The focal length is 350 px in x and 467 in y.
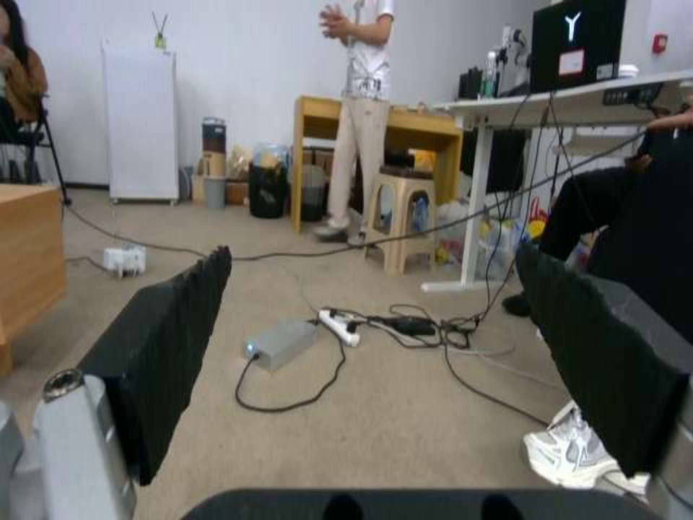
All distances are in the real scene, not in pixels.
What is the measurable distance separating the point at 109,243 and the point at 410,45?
3.472 m

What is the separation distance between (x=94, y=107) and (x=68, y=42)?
0.442m

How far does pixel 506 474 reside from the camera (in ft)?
2.785

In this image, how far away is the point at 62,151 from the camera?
131.58 inches

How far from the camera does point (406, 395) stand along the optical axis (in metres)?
1.082

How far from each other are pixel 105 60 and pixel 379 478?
3.371 m

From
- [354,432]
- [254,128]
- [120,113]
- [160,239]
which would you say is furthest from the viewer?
[254,128]

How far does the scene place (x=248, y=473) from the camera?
30.71 inches

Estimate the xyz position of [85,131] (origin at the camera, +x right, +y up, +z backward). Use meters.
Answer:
(-2.524, 0.950, -3.359)

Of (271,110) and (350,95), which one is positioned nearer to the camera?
(350,95)

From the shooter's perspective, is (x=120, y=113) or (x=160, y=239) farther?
(x=120, y=113)

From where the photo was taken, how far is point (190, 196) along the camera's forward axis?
11.722 feet

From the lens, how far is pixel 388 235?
7.320ft

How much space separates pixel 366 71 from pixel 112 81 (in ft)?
7.347

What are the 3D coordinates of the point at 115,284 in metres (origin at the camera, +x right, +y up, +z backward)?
(-1.060, -0.074, -1.593)

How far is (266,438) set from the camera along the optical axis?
0.878 m

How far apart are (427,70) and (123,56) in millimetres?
3162

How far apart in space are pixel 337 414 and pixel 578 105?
1138 millimetres

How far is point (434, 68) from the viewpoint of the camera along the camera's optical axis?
425.0 centimetres

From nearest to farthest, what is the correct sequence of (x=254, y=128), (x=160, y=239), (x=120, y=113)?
(x=160, y=239) → (x=120, y=113) → (x=254, y=128)

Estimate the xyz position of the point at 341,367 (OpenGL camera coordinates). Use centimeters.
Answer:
(-2.2, -26.6, -118.2)

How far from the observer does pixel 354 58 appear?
2208mm

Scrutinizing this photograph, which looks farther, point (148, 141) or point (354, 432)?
point (148, 141)
